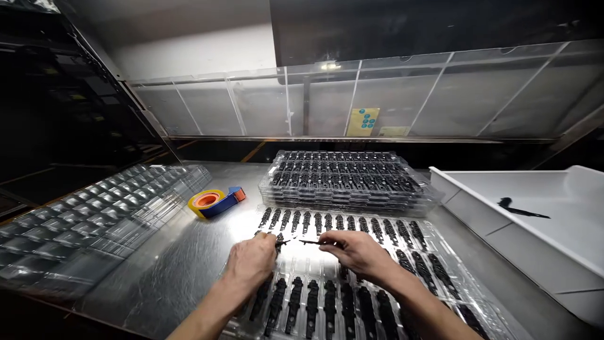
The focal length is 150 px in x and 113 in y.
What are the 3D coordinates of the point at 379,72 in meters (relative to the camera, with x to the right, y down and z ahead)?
(0.219, -0.368, 0.457)

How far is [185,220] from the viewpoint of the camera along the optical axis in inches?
19.08

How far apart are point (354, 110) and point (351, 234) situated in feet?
1.701

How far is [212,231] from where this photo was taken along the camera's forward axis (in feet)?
1.304

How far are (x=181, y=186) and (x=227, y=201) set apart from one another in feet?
0.630

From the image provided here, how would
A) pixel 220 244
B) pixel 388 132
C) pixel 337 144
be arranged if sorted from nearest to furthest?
pixel 220 244, pixel 388 132, pixel 337 144

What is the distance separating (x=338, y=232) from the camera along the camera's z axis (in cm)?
26.7

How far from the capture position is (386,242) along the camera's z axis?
14.97 inches

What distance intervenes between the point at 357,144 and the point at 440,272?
808 mm

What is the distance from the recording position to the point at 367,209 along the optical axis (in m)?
0.459

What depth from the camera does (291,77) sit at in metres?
0.487

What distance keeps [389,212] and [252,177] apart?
51.7 cm

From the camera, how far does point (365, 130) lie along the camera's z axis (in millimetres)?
601

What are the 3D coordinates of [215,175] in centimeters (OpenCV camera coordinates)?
(-41.3, 3.4, 66.6)

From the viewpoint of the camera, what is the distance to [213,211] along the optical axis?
0.428m

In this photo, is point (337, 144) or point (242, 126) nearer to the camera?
point (242, 126)

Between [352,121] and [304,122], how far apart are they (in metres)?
0.183

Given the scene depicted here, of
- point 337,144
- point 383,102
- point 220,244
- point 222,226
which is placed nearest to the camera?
point 220,244

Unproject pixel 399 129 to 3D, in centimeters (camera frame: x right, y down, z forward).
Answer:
(35.9, -19.9, 60.0)

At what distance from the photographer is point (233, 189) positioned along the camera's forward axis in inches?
19.17

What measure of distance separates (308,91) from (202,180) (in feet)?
1.957

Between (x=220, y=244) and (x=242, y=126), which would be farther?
(x=242, y=126)

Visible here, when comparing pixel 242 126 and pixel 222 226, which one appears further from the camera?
pixel 242 126
